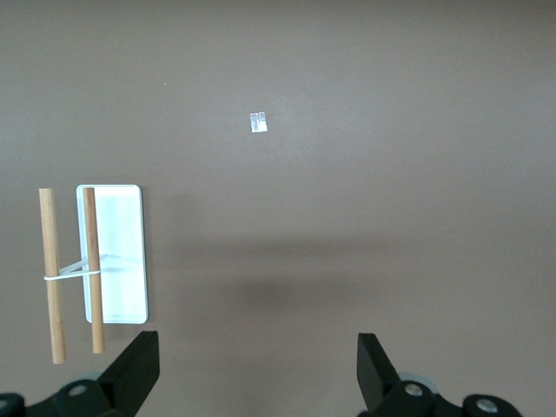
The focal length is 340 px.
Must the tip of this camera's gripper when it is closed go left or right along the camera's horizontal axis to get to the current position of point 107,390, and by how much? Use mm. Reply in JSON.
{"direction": "left", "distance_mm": 47}

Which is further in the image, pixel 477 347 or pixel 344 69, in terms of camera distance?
pixel 477 347

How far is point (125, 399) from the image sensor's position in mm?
118

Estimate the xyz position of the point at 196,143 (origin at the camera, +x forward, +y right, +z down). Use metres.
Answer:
(0.553, -0.138, -0.112)

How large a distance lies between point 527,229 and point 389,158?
259 mm

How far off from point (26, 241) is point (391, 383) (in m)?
0.674

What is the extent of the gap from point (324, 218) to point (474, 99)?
11.94 inches

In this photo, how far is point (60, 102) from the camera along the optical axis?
55.2 centimetres

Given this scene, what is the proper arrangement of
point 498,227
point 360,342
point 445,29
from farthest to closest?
1. point 498,227
2. point 445,29
3. point 360,342

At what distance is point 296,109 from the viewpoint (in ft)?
1.772

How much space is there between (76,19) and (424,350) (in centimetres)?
79.9

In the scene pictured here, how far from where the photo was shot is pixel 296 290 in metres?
0.577

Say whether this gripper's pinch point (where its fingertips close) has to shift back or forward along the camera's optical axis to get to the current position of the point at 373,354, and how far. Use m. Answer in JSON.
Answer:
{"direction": "back", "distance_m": 0.036}

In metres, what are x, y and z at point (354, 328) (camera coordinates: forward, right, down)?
(0.582, 0.127, 0.202)

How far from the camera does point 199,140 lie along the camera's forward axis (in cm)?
55.2

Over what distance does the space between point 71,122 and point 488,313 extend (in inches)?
30.46

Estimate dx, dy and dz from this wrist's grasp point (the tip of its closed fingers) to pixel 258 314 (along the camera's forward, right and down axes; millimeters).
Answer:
(420, -28, 115)

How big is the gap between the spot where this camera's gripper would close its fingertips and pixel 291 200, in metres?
0.404

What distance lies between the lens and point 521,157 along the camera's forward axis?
53.8 cm

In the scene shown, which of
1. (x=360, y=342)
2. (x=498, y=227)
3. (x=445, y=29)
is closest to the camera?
(x=360, y=342)

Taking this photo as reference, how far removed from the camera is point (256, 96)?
540mm

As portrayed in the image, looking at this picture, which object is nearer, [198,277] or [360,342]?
[360,342]

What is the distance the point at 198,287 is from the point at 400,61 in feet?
1.637

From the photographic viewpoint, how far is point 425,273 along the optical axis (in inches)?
22.27

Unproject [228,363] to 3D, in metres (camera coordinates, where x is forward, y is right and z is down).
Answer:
(0.598, -0.094, 0.270)

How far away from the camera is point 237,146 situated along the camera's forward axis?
55.1 cm
